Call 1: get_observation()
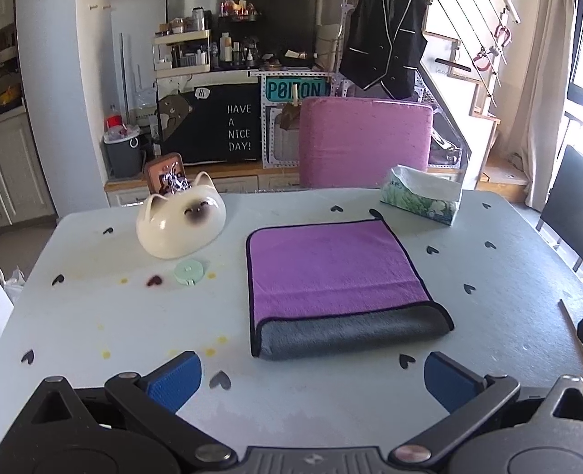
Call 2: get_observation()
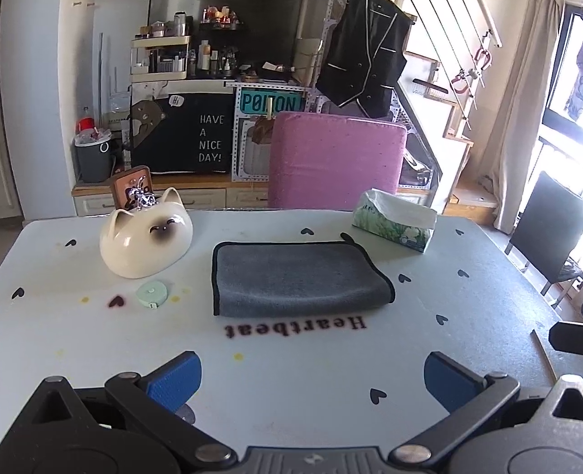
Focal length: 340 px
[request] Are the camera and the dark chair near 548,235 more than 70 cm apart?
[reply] Yes.
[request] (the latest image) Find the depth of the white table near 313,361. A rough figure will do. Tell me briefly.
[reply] 45 cm from the camera.
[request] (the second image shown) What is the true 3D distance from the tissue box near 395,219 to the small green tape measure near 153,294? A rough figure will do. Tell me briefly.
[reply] Approximately 49 cm.
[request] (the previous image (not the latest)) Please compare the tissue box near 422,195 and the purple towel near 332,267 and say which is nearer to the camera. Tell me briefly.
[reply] The purple towel is closer to the camera.
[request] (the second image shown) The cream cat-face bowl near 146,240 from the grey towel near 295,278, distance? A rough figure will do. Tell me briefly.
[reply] Looks like 26 cm.
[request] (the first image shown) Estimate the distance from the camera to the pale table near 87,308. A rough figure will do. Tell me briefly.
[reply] Estimated at 49 cm.
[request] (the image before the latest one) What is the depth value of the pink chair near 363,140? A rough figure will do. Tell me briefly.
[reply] 173 cm.
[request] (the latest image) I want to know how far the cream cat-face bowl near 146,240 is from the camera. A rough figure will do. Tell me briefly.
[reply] 52 cm or so.
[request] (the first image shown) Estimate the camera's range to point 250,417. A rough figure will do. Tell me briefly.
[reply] It's roughly 36 cm from the lens.
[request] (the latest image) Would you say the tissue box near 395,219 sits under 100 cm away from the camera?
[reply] Yes.
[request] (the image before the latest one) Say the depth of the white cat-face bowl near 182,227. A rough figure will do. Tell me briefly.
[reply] About 57 cm from the camera.
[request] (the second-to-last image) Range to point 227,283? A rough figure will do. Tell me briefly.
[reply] Estimated at 54 cm.
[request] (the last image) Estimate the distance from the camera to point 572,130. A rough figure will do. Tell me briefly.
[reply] It's 188 cm away.
